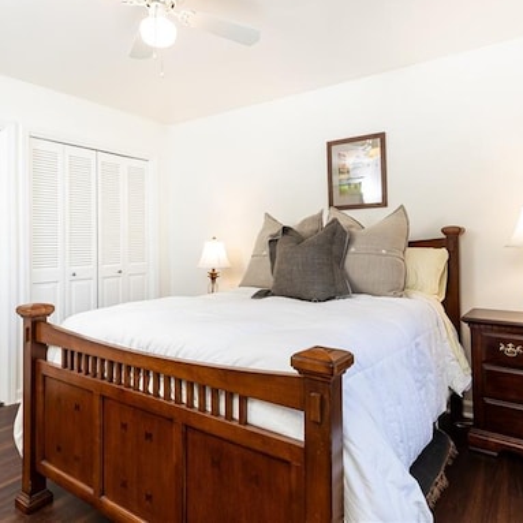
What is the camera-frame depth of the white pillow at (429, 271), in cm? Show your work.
Edges: (439, 248), (439, 301)
Actual span across the view ≈ 32.8 cm
Apparent span = 301 - 248 = 53 px
Focal length ≈ 430 px
Distance = focal length · actual span / apparent span = 430 · 32.8 / 53 = 266.1 cm
